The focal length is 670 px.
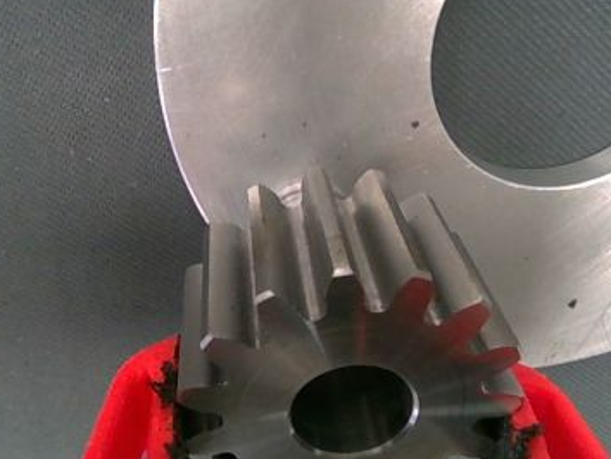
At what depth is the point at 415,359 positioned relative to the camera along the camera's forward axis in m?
0.078

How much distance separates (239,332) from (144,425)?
0.017 metres

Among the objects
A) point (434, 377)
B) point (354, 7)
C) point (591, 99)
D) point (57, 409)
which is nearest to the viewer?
point (434, 377)

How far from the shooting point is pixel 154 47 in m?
0.107

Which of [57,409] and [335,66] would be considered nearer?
[335,66]

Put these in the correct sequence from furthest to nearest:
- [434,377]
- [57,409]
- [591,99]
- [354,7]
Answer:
[57,409]
[591,99]
[354,7]
[434,377]

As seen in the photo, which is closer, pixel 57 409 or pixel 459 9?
pixel 459 9

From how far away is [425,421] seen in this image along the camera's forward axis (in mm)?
84

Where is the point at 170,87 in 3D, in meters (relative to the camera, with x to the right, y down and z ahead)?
(-0.021, -0.022, 0.104)

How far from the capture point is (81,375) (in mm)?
140

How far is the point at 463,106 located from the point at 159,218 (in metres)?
0.058

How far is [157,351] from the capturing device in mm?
89

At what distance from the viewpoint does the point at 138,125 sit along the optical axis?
0.114m

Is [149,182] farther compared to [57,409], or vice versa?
[57,409]

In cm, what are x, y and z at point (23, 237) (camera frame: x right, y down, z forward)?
(-5.2, 0.1, 12.2)

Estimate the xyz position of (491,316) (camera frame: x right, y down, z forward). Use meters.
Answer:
(0.022, 0.010, 0.081)

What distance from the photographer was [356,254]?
0.261ft

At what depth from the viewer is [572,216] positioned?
126mm

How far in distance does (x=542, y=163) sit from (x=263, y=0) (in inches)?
2.40

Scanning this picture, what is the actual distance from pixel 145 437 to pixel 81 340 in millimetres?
63

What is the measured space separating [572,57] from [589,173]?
0.021m

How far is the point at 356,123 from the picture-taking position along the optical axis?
110mm
